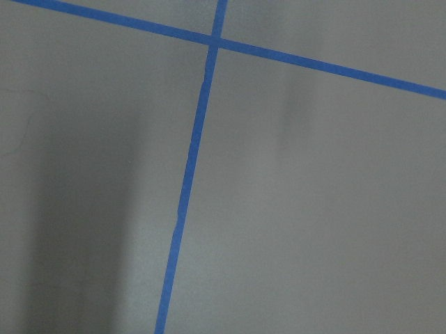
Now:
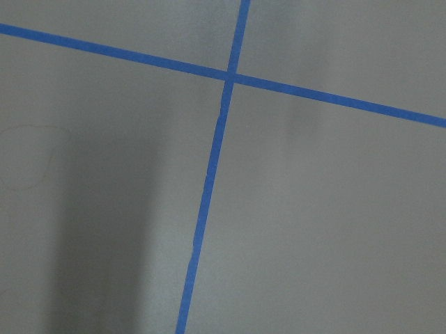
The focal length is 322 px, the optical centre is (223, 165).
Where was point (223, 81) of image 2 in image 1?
[207, 46]
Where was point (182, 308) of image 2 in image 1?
[166, 279]
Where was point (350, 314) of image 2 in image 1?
[335, 285]
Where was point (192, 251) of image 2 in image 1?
[176, 221]
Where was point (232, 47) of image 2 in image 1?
[216, 11]
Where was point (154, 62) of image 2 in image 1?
[135, 25]
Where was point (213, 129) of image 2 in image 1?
[197, 95]
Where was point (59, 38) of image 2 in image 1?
out of view
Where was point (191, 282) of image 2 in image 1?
[175, 253]
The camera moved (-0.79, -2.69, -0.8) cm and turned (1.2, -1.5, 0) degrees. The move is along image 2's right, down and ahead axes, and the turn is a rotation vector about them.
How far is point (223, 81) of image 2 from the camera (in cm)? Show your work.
Match in image 1: (207, 46)
Lens distortion: small
Corrected for the turn = (207, 46) rotated by (-1.2, 1.5, 0) degrees = (216, 54)
Shift in y = 54 - 81 = -27 px
Pixels from centre = 54 - 165 = -111 px
Depth = (focal length * move down - pixels from centre * move ahead) / shift = (322 * (-2.69) - (-111) * (-0.8)) / (-27) = (-866.18 - 88.8) / (-27) = -954.98 / (-27) = 35.4 cm
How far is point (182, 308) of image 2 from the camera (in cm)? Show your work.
Match in image 1: (166, 279)
Lens distortion: small
Corrected for the turn = (166, 279) rotated by (-1.2, 1.5, 0) degrees = (174, 286)
Shift in y = 286 - 308 = -22 px
Pixels from centre = 286 - 165 = 121 px
Depth = (focal length * move down - pixels from centre * move ahead) / shift = (322 * (-2.69) - 121 * (-0.8)) / (-22) = (-866.18 - (-96.8)) / (-22) = -769.38 / (-22) = 35.0 cm
